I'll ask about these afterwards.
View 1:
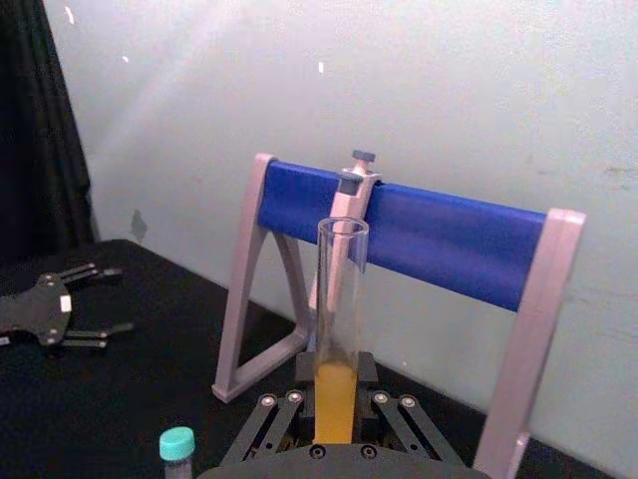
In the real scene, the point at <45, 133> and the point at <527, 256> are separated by 97.4 cm, point to point.
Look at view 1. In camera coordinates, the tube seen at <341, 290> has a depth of 12.5 cm.
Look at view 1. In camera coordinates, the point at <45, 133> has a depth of 85.1 cm.
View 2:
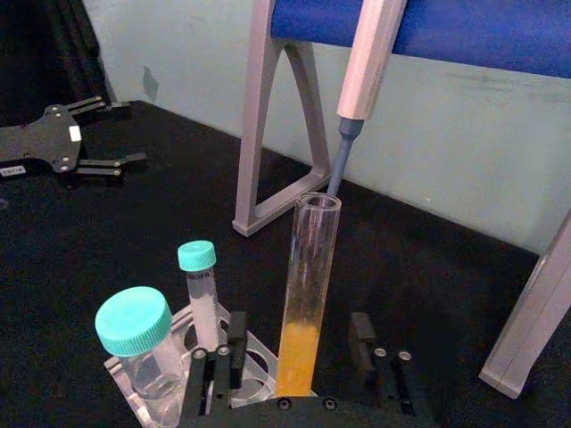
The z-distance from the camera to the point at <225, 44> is 54.4 cm.
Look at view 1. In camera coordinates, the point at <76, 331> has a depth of 36.7 cm.
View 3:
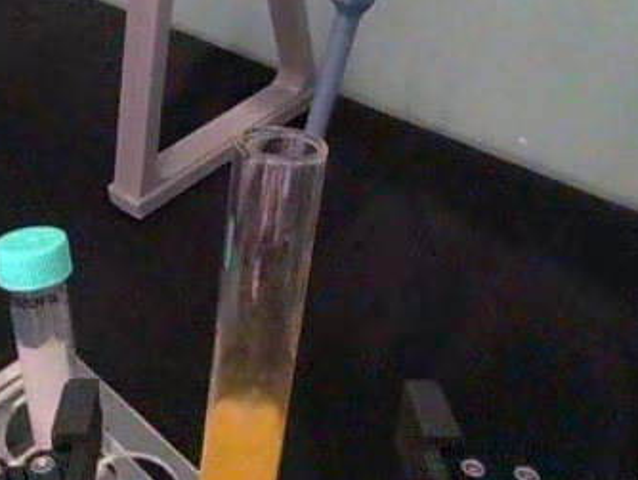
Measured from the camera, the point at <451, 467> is 15.0 cm away.
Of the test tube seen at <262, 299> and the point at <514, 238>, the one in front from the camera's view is the test tube seen at <262, 299>.
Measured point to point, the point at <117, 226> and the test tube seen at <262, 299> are 26.3 cm apart.
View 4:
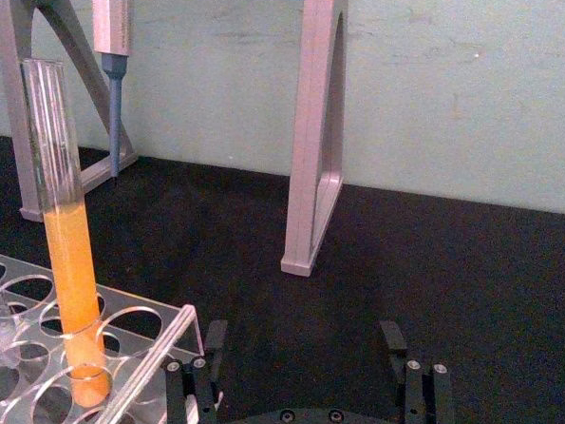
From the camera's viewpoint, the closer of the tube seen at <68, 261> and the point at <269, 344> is the tube seen at <68, 261>.
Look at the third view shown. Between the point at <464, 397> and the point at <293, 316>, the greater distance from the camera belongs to the point at <464, 397>.
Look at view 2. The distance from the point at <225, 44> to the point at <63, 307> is 43.0 cm.
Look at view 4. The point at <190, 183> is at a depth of 45.7 cm.
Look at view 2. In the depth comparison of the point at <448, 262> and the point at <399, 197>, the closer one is the point at <448, 262>.
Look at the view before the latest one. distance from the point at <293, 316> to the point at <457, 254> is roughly 24.5 cm
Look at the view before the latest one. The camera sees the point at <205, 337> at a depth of 34.5 cm.
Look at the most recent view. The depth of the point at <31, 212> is 38.0 cm.
